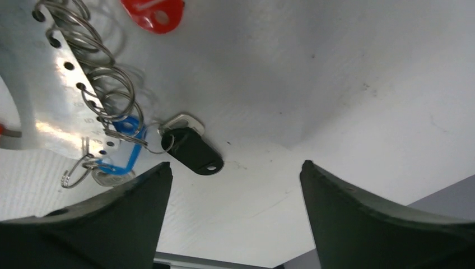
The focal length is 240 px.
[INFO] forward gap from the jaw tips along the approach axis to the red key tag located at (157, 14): 0.016 meters
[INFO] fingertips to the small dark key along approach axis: 0.010 meters
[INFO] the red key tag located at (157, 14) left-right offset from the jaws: left by 0.030 meters
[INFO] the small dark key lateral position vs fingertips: left by 0.029 meters
